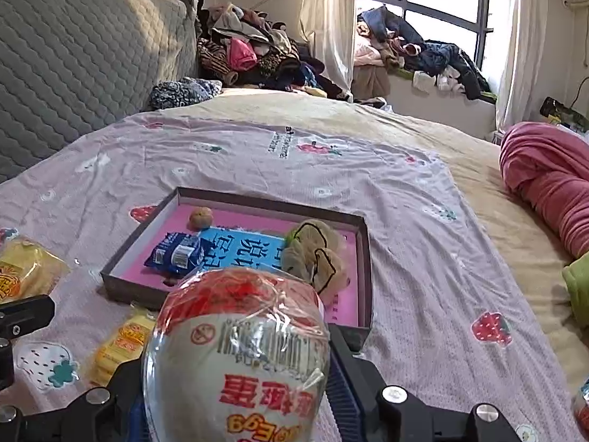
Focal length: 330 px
(1) If this image were split down the middle into two tiles, which tile would hold the small candy at (x=180, y=252), right or left?
Solution: Left
(2) Would you need to subtract from the grey quilted headboard at (x=2, y=66)'s x-coordinate to reach the centre's x?
Solution: No
